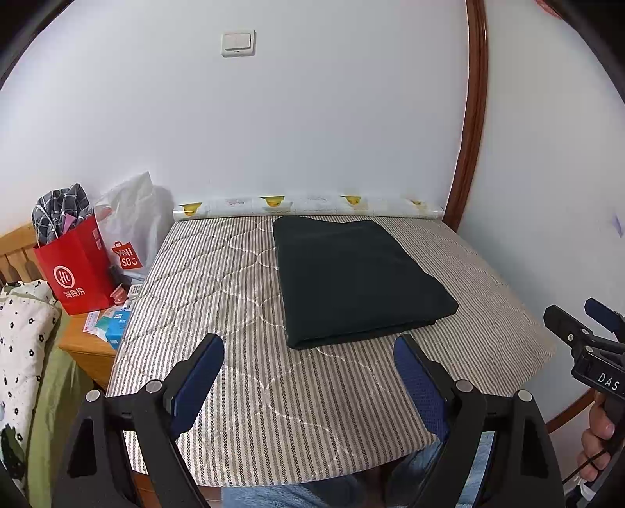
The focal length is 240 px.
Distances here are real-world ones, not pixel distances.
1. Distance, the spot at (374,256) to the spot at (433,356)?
20.0 centimetres.
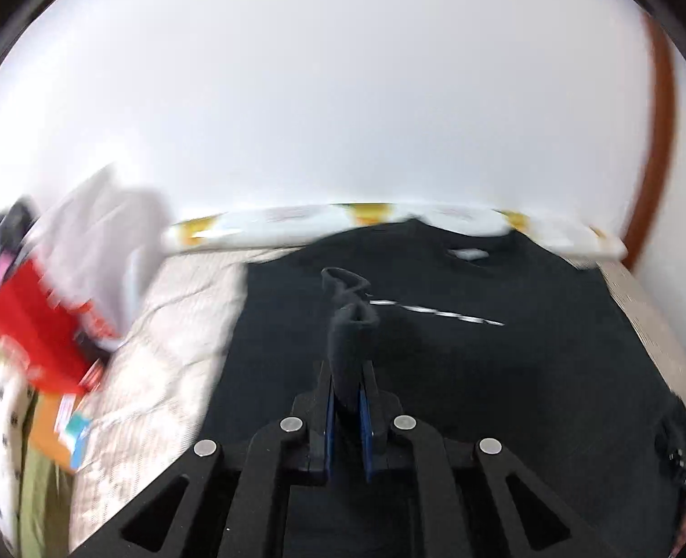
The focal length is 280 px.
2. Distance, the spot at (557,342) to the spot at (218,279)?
39.2 centimetres.
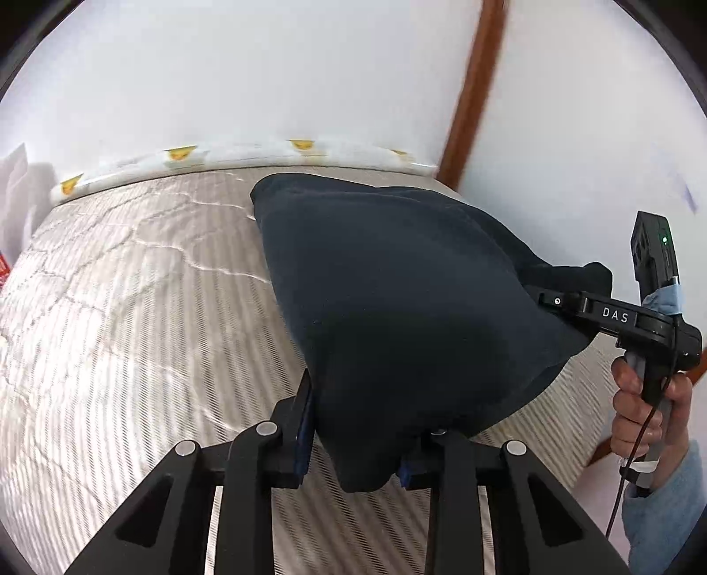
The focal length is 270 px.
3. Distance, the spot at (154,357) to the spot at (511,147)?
77.8 centimetres.
